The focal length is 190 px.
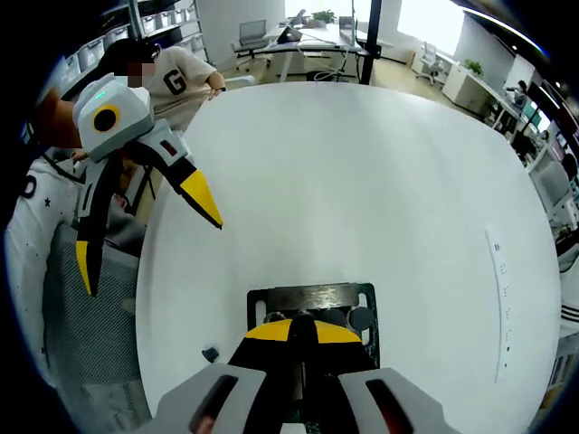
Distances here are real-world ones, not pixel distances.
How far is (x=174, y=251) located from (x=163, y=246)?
25mm

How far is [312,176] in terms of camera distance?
265 mm

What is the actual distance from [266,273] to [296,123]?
0.28 meters

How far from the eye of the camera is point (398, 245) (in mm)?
220

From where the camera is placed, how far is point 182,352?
168mm

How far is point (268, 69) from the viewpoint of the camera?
2.03 metres

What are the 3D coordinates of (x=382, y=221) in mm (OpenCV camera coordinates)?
(110, -11, 235)

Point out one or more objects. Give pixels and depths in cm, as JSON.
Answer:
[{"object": "stopper", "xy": [210, 353], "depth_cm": 16.2}, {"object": "vise", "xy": [312, 297], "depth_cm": 15.7}]

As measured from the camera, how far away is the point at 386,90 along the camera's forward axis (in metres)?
0.41

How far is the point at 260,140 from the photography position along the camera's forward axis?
0.994 ft

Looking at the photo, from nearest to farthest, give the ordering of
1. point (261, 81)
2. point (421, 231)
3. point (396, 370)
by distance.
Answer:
point (396, 370), point (421, 231), point (261, 81)

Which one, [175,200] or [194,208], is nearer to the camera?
[194,208]

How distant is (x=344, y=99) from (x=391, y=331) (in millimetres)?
460

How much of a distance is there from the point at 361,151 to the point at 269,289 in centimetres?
25.8

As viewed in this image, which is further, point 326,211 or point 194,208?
point 326,211

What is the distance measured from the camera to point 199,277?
8.22 inches

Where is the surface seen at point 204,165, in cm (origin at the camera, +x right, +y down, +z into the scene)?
(-16.0, -11.0, 28.4)

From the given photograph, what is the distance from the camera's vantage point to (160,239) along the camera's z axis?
0.755 ft
